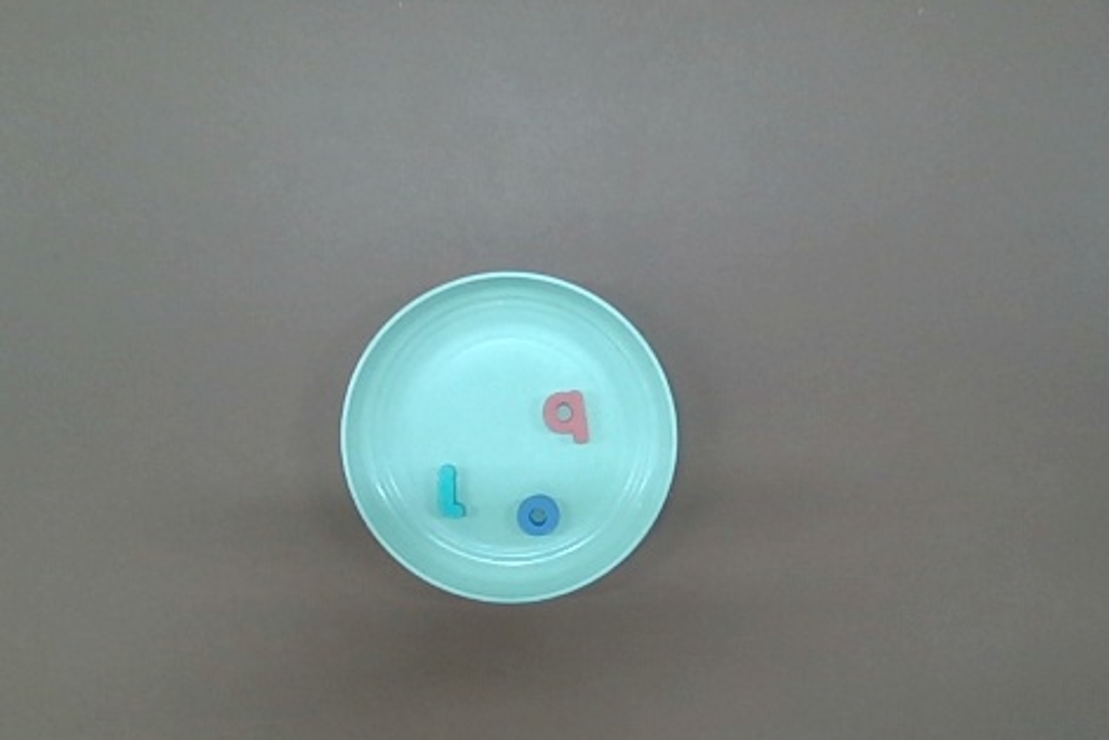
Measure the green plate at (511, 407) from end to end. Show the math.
Real span ~ 19.7 cm
Edges: (341, 438), (675, 438)
Apparent span = 675 - 341 = 334 px
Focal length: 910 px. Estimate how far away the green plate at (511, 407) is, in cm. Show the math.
Depth = focal length * real span / apparent span = 910 * 19.7 / 334 = 53.7 cm
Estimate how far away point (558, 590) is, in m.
0.55
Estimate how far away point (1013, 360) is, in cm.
56.1
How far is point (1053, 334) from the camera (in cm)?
55.9
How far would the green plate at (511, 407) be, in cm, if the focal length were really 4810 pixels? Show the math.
Depth = focal length * real span / apparent span = 4810 * 19.7 / 334 = 283.7 cm
